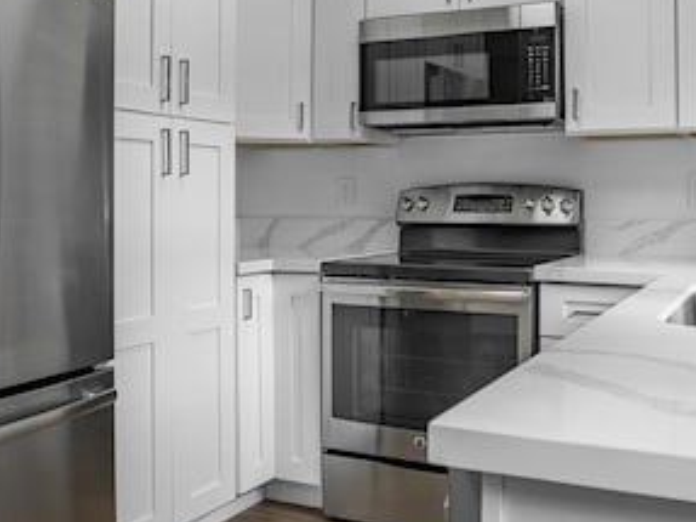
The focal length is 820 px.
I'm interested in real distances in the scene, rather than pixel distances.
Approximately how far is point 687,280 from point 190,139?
1.56 meters

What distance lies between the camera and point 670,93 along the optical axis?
2.66 m

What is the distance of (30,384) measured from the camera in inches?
79.6

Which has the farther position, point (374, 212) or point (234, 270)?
point (374, 212)

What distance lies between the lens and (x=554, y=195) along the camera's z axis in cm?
305

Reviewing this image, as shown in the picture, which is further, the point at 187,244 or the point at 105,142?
the point at 187,244

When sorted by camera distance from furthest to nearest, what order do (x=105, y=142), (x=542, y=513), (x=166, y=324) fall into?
1. (x=166, y=324)
2. (x=105, y=142)
3. (x=542, y=513)

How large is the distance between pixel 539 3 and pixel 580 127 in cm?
46

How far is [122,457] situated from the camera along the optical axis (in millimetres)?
2431

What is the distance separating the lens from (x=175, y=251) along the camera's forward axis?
2606mm

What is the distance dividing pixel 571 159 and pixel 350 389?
121 centimetres

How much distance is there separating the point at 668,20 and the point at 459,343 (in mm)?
1305

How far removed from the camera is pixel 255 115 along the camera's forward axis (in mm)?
3264

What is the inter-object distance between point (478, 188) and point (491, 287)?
660mm

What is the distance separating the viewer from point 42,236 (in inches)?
78.6

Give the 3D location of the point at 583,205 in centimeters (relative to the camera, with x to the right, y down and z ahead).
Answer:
(91, -22, 307)

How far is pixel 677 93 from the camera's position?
265 cm

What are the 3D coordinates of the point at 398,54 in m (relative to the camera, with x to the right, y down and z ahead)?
(0.20, -0.78, 3.06)

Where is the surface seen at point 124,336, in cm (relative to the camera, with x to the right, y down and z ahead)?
(-61, 21, 241)

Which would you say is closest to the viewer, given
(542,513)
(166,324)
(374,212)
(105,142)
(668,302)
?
(542,513)

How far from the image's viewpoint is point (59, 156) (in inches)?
80.0

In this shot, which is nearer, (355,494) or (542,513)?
(542,513)

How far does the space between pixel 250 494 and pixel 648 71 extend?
2.08 meters
